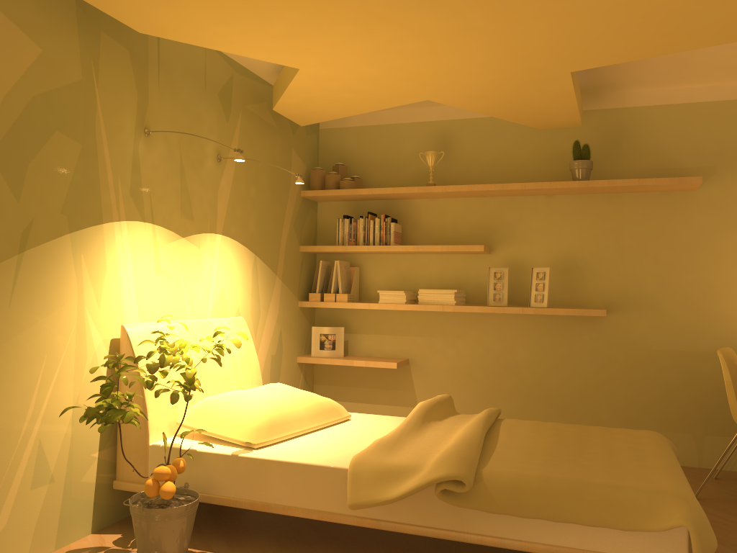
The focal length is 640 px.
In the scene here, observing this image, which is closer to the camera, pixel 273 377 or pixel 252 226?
pixel 252 226

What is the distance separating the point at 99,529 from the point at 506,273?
281 cm

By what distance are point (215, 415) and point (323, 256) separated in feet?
7.20

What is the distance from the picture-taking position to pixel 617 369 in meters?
4.16

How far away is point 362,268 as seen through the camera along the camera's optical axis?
188 inches

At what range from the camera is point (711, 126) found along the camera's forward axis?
4.02m

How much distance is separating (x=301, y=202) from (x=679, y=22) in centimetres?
276

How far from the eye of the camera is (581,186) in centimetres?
398

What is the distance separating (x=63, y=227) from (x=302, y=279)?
2245 millimetres

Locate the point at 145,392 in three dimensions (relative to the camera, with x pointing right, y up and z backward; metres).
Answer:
(-0.97, -0.51, -2.78)

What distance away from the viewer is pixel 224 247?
368cm

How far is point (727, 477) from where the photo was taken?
12.4 feet

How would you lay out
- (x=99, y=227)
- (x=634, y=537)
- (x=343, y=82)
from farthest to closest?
1. (x=343, y=82)
2. (x=99, y=227)
3. (x=634, y=537)

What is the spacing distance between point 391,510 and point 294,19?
6.43 ft

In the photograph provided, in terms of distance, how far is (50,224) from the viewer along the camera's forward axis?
2.50m

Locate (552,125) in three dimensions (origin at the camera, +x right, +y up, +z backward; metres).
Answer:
(1.19, 0.97, -4.12)

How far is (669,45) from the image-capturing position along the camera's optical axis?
109 inches

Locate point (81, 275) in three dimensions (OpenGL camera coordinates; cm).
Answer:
(-119, 0, -266)

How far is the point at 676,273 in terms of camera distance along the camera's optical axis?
4061mm

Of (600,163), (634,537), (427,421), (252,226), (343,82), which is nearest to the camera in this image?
(634,537)

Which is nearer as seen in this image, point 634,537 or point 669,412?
point 634,537

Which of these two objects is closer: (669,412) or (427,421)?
(427,421)

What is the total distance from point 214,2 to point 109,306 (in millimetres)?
1353
